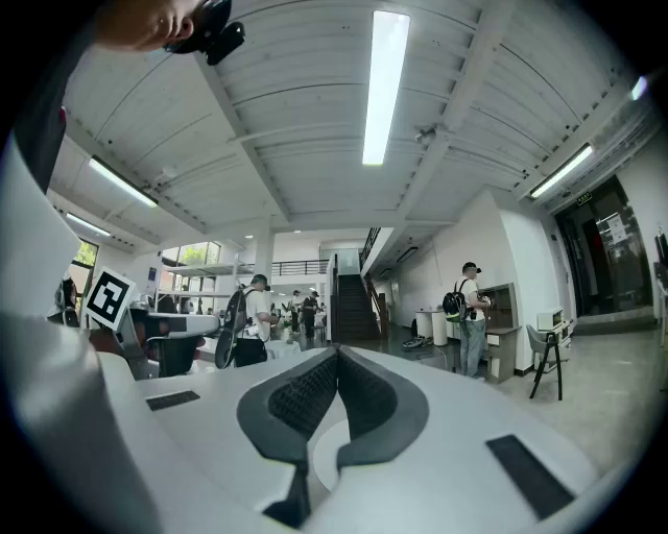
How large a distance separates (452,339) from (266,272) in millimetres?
4434

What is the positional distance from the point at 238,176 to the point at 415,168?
8.447ft

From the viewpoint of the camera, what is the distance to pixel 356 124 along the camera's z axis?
1.35 meters

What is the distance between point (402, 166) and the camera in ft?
6.18

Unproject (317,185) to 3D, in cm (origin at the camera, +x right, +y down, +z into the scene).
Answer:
(-30.4, -129.2, 226.2)

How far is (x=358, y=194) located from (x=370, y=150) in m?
1.29

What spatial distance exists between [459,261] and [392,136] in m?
2.81

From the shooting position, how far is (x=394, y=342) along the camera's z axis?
12.744ft

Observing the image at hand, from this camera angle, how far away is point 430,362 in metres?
2.27

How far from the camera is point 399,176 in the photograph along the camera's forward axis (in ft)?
6.81

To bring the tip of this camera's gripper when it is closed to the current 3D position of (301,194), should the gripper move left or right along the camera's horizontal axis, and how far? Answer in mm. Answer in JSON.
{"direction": "left", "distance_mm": 598}

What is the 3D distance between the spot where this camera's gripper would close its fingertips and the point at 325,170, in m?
2.37

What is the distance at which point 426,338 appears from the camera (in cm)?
347.4

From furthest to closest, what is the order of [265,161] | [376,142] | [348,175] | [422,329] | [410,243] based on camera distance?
[410,243]
[422,329]
[348,175]
[265,161]
[376,142]

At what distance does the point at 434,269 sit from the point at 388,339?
93.87 inches

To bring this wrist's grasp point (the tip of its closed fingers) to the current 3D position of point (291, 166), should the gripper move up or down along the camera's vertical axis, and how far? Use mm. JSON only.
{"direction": "up", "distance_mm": 1442}

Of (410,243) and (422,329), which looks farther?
(410,243)

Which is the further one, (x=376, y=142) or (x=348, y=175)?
(x=348, y=175)

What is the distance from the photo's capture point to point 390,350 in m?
3.15

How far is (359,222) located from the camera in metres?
2.89

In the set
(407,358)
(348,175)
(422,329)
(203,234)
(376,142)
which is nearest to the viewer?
(376,142)

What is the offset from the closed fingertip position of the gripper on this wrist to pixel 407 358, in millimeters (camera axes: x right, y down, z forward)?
(1287, 1586, 2431)

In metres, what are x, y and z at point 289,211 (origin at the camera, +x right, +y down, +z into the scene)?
(-0.925, -1.114, 2.884)

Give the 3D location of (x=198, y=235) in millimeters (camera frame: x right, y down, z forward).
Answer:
(-3273, -796, 2991)

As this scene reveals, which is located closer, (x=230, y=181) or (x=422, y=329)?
(x=230, y=181)

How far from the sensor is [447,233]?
3.27 m

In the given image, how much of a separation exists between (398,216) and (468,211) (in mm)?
1464
